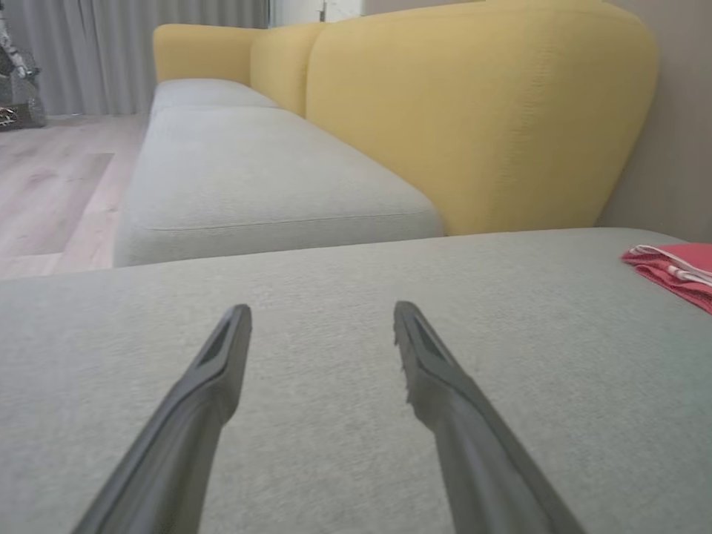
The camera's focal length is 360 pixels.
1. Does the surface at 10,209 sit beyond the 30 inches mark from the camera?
yes
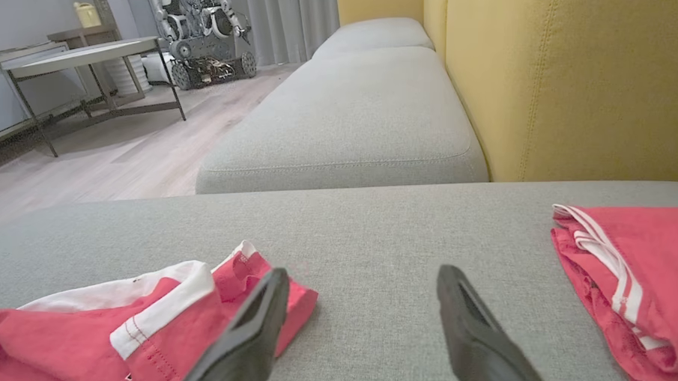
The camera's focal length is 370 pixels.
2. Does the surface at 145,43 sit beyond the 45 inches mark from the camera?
yes
